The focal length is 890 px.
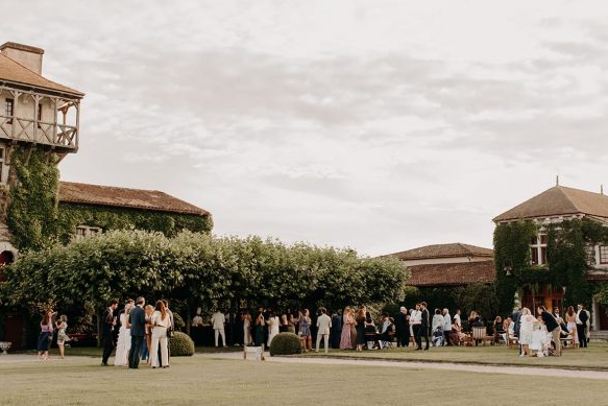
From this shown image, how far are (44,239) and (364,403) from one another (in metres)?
31.3

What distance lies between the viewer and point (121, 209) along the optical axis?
151ft

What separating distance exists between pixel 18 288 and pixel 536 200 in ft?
100

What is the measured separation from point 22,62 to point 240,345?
782 inches

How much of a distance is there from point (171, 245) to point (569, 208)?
25.0 metres

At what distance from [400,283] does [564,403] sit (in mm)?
32389

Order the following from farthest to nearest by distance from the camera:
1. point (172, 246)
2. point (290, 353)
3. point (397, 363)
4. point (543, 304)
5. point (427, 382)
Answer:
point (543, 304) → point (172, 246) → point (290, 353) → point (397, 363) → point (427, 382)

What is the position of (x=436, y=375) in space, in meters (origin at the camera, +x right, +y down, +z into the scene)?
(2.88, 3.74, 19.45)

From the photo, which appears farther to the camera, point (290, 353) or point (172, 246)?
point (172, 246)

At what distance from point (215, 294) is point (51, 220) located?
10.2m

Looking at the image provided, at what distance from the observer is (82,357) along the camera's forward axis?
3143 cm

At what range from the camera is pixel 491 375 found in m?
19.3

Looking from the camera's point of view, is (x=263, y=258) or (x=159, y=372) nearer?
(x=159, y=372)

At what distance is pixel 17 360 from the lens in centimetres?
2994

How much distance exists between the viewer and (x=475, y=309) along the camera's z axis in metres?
52.3

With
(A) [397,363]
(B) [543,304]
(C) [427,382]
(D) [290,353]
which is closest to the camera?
(C) [427,382]

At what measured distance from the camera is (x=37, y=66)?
4799 cm

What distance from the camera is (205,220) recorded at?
49240 millimetres

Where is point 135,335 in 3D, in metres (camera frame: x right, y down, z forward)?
(-4.20, 3.29, 22.10)

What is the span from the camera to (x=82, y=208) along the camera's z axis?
44.5 metres

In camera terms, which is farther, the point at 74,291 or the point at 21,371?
the point at 74,291

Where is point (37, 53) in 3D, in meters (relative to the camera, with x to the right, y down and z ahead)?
(-14.54, -8.12, 47.98)

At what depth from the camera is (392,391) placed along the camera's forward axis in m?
15.7
